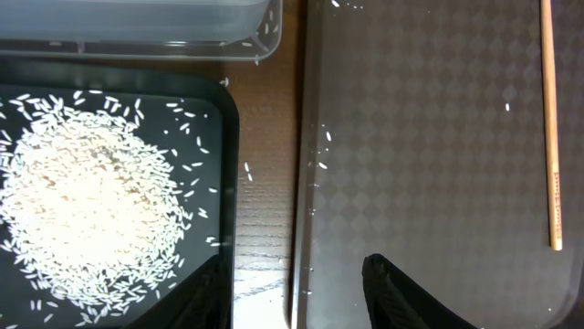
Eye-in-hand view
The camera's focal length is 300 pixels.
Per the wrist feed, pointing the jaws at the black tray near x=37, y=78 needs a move up.
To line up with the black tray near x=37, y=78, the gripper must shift left.
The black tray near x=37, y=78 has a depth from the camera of 17 cm.
